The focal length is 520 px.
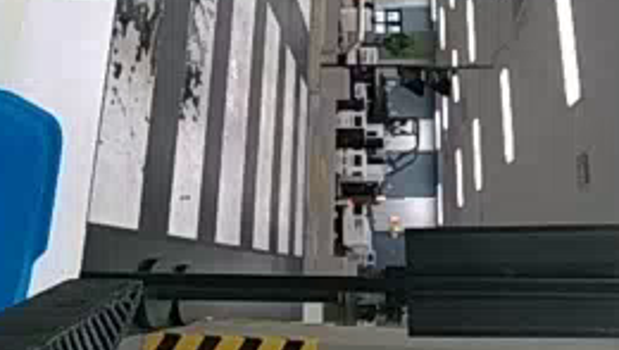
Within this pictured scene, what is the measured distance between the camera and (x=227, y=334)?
2534 millimetres

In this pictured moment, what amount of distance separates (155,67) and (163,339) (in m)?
1.297

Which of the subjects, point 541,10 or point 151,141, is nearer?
point 151,141

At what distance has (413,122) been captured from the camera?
726.1 centimetres

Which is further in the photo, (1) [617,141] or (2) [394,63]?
(2) [394,63]

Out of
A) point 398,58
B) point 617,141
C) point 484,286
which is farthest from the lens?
point 398,58

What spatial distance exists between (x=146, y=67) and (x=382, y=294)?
1.545 meters

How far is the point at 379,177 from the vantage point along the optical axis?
736.5 centimetres

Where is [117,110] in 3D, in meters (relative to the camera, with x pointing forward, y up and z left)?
(2.192, 0.275, 0.808)

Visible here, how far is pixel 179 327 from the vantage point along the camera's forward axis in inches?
105.46

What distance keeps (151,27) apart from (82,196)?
2.021m

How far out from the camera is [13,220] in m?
0.443

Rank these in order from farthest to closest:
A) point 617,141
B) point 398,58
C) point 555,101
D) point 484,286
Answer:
point 398,58 → point 555,101 → point 617,141 → point 484,286

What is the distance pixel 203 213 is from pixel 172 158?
0.577 metres

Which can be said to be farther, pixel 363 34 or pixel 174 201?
pixel 363 34

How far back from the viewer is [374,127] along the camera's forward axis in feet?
24.283

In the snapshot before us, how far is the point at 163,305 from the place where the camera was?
2.606m

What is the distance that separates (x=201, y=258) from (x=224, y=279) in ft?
5.205

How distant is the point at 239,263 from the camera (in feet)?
12.986

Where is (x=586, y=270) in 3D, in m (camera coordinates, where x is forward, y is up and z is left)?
(1.533, -0.283, -0.828)

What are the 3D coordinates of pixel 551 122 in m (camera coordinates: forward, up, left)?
(4.545, 0.473, -2.176)

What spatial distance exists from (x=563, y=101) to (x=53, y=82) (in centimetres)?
444.9

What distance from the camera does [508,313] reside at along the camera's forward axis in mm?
1573
